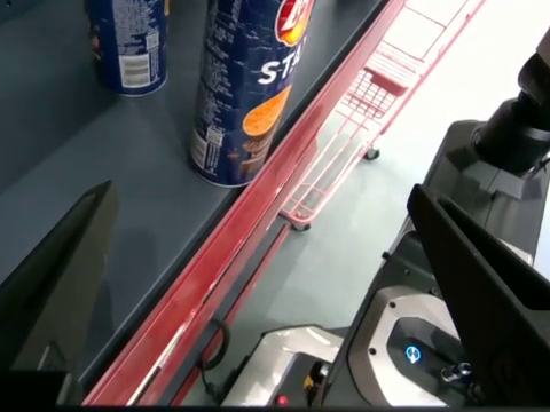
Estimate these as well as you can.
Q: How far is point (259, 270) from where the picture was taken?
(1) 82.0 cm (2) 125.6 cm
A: 2
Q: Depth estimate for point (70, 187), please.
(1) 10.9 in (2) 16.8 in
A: 1
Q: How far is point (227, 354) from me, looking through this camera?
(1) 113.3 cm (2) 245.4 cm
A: 1
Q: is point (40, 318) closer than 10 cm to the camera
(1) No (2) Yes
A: 2
